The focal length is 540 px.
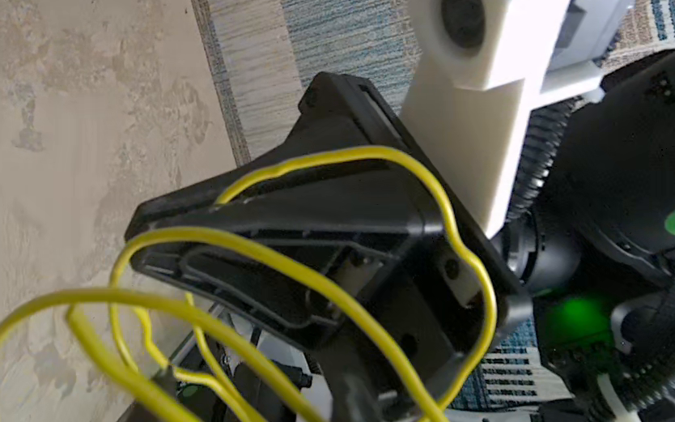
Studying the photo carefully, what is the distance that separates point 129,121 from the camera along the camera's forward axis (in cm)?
54.2

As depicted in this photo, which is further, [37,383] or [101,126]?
[101,126]

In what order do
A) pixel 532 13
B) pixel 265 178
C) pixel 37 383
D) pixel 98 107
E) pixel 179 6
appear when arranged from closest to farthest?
pixel 532 13
pixel 265 178
pixel 37 383
pixel 98 107
pixel 179 6

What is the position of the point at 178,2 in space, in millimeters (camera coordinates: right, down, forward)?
(-205, -249, 641)

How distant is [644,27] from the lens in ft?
1.99

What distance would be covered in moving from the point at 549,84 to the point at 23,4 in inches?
17.59

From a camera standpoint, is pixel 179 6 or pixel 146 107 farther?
pixel 179 6

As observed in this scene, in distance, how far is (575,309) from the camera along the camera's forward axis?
27.2 centimetres

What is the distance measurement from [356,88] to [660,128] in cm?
10.4

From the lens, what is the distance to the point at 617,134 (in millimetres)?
213

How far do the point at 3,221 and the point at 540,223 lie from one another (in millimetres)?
378

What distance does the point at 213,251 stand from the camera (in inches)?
6.30

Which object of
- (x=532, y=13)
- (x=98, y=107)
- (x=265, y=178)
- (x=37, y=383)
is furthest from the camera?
(x=98, y=107)

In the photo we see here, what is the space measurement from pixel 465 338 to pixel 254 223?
0.07 meters

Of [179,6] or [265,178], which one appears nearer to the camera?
[265,178]

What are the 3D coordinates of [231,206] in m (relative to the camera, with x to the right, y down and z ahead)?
(-0.031, -0.002, 0.155)

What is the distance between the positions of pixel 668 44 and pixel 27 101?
64.1 cm

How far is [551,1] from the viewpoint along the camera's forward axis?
0.13 m

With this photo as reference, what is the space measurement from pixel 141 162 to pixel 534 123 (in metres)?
0.47

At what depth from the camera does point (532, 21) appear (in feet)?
0.43

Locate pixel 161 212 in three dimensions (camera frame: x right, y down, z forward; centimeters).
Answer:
(-5.0, 0.0, 15.0)

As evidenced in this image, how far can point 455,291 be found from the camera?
0.597ft

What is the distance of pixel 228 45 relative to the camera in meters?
0.75
